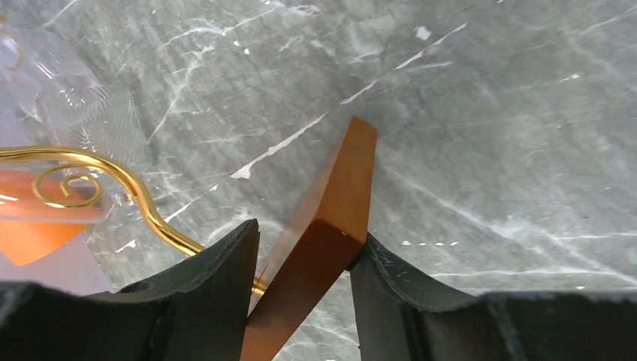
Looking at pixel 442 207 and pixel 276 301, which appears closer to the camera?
pixel 276 301

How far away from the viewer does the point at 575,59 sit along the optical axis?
0.500 ft

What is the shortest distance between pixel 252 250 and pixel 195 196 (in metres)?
0.18

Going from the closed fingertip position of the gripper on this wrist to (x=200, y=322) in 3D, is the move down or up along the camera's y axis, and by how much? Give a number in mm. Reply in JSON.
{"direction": "down", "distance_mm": 17}

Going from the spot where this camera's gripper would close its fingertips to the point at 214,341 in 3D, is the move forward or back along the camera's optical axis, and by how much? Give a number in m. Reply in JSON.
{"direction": "back", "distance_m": 0.058}

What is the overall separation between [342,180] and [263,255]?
16.3 cm

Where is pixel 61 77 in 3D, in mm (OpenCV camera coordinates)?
(-269, -111, 338)

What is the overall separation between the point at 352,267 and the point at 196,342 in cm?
6.5

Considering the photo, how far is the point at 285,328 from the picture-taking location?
0.14 metres

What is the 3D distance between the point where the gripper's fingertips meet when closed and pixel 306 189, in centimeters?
9.1

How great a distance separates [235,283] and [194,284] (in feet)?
0.12

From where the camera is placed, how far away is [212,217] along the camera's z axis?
0.29 metres

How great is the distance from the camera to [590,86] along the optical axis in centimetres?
15.3

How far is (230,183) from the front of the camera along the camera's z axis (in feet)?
0.89

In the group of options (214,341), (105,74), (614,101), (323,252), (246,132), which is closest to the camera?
(214,341)

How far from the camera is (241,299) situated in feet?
0.40

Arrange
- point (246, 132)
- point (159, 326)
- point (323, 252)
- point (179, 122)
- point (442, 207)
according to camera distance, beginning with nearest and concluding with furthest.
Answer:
point (159, 326)
point (323, 252)
point (442, 207)
point (246, 132)
point (179, 122)

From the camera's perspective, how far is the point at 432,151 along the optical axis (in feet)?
0.63

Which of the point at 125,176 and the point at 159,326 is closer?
the point at 159,326

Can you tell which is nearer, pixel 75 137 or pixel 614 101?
pixel 614 101

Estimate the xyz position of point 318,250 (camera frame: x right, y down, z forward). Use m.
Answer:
(0.000, 0.024, 0.117)

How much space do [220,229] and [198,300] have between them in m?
0.22

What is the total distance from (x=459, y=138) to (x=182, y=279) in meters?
0.16

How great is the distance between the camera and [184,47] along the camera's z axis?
0.26 metres

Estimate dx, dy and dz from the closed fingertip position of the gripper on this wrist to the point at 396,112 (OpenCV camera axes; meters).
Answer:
(0.054, -0.060, 0.047)

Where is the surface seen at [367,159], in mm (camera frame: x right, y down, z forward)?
(26, -12, 168)

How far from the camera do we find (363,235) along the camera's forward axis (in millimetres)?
114
